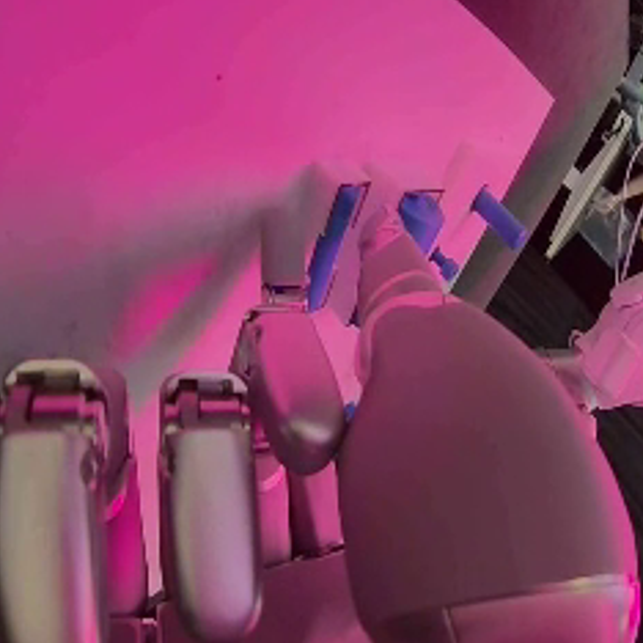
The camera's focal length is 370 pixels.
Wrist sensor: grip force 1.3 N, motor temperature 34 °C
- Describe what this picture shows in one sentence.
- A robot hand with jointed metallic fingers reaches toward some blue and pale parts on a table lit in bright pink.
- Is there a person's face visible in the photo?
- No, there isn't.
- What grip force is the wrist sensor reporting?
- The reported grip force is 1.3 N.
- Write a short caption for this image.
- Robot hand over a pink-lit table
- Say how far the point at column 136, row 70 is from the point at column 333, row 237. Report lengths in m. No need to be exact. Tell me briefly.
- approx 0.09 metres
